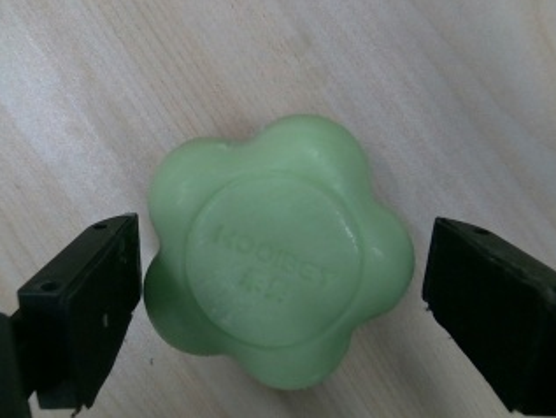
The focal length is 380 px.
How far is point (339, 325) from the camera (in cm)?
8.4
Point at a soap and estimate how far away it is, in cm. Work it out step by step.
Location: (278, 252)
Edges: (278, 122), (278, 387)
Size in pixels = 387 − 122 = 265 px
Physical size ≈ 6.0 cm
Depth = focal length × physical size / size in pixels = 380 × 6.0 / 265 = 8.6 cm
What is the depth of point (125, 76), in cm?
11.2
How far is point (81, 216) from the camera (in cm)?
11.7
